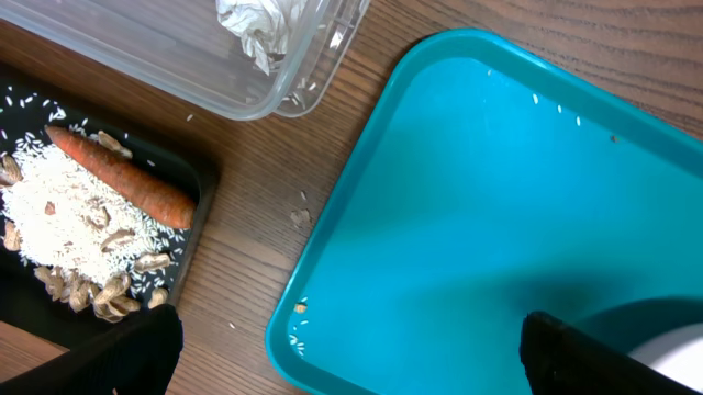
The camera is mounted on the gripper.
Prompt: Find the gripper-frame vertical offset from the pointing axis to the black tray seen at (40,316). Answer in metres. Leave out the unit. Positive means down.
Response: 0.154

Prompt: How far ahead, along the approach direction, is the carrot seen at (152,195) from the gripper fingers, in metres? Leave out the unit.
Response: 0.155

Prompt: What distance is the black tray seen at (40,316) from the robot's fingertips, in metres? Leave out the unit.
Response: 0.350

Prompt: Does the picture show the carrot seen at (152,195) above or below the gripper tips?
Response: Above

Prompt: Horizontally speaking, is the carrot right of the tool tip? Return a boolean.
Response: False

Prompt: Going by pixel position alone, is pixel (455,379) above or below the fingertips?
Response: Below

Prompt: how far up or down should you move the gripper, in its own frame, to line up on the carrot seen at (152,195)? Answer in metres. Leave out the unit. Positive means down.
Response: 0.036

